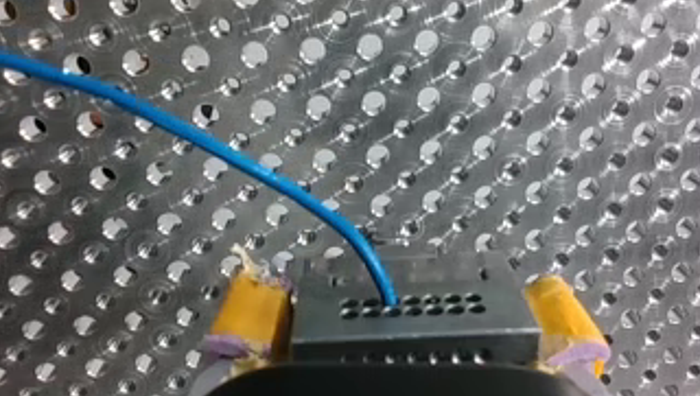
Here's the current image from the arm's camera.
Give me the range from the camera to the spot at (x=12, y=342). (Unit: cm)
Close to 27.1 cm.

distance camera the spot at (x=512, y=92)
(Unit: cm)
About 23.7 cm.

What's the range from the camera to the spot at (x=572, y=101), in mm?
The spot at (x=572, y=101) sits about 238 mm away.

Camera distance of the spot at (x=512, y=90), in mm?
Close to 236 mm.

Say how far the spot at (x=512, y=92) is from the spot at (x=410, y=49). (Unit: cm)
approx 4.1 cm

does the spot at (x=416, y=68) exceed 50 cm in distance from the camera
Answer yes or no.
No

